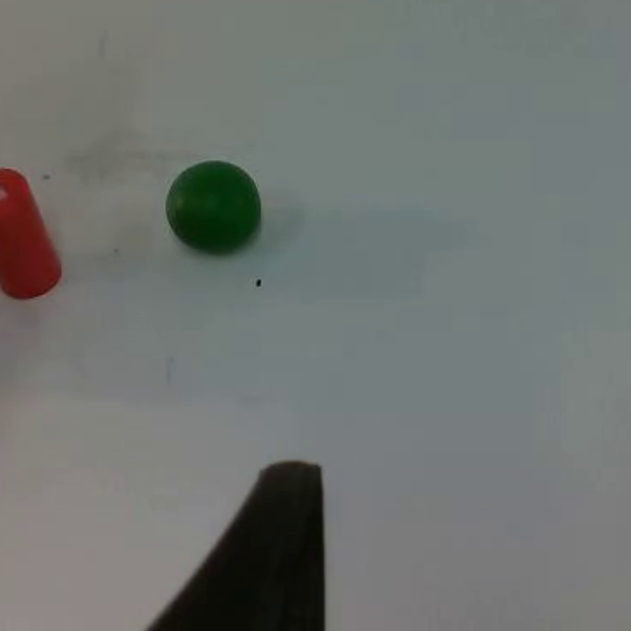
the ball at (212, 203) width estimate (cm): 4
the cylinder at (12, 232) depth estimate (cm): 45
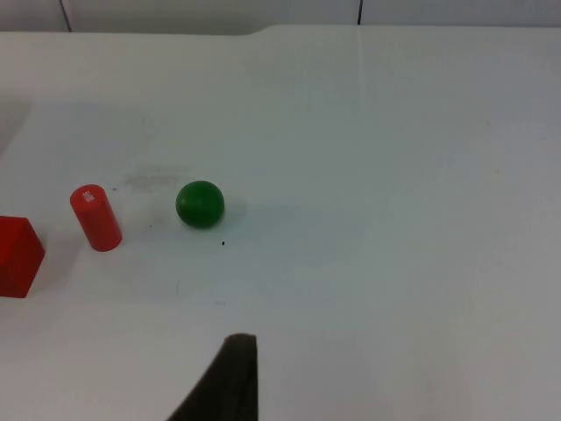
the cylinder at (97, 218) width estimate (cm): 3
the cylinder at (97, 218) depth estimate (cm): 45
